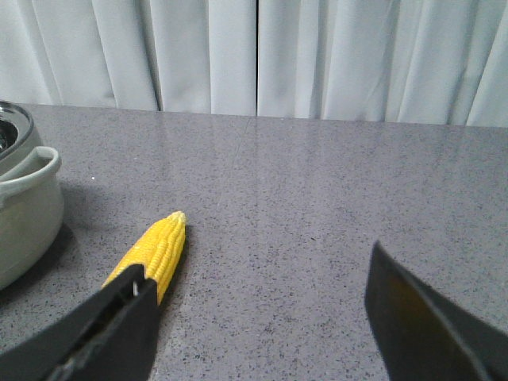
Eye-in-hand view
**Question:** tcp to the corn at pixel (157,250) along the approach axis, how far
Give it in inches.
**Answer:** Approx. 9.0 inches.

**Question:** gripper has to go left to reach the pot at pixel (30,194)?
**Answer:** Yes.

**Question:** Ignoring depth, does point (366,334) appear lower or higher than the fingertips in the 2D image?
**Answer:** Lower.

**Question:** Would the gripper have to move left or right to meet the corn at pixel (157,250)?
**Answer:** Left.

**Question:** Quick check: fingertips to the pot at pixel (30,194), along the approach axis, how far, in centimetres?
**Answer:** Approx. 23.7 centimetres.

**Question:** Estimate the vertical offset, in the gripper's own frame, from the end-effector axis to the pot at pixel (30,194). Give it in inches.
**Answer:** Down 2.7 inches.

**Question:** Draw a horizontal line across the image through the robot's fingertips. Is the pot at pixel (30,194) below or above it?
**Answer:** Above.

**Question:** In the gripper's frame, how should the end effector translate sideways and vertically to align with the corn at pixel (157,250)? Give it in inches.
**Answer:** Left 3.7 inches, down 4.8 inches.

